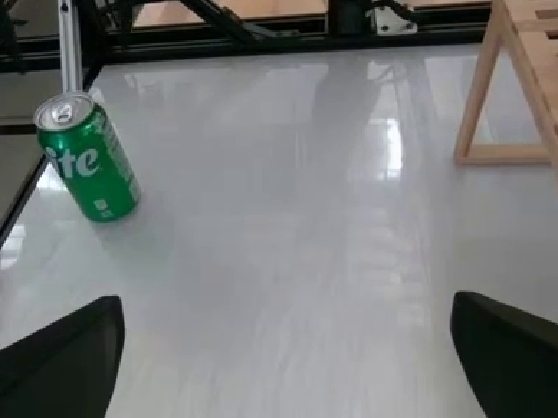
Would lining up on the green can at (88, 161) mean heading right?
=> no
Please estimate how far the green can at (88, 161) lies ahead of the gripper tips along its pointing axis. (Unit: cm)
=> ~32.8 cm
